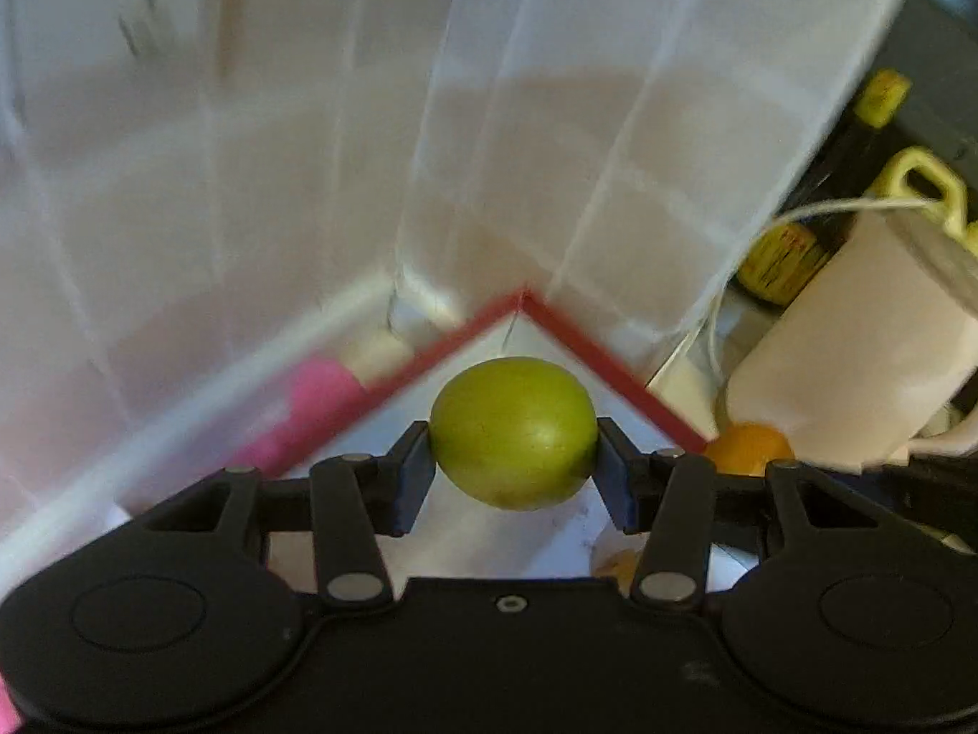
Prompt: select left or right: which way must the white kettle move to be horizontally centred in the image?
1: left
2: right
Response: 1

Prompt: What 3D move in camera directions (left/right, up/down, forward/back) takes the white kettle at [900, 317] to the position of the green round fruit at [510, 424]?
1: right: 10.1 inches, down: 0.8 inches, back: 5.9 inches
2: left: 10.1 inches, down: 0.8 inches, back: 5.9 inches
3: right: 10.1 inches, up: 0.8 inches, back: 5.9 inches
4: left: 10.1 inches, up: 0.8 inches, back: 5.9 inches
Response: 2

Prompt: Given a 1 inch finger opening, is the green round fruit at [510, 424] too wide?
1: Yes
2: No
Response: 1

